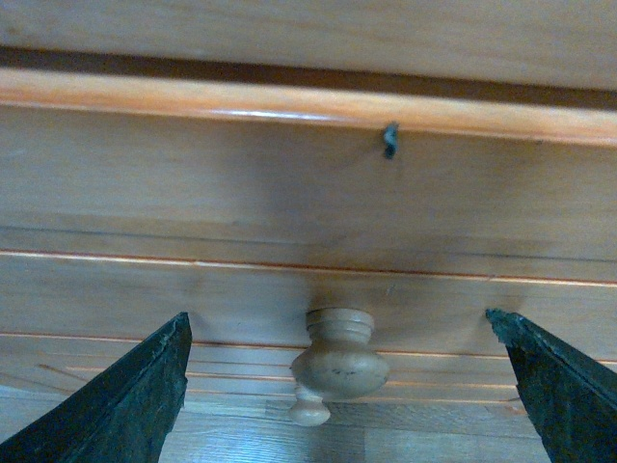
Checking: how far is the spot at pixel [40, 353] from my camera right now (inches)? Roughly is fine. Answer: about 6 in
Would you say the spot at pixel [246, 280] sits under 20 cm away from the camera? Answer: yes
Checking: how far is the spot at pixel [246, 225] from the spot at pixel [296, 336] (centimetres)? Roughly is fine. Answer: about 6 cm
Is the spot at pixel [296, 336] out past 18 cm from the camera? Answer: no
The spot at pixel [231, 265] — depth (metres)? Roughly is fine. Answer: about 0.08 m
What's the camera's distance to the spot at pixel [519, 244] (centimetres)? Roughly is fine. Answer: about 7 cm
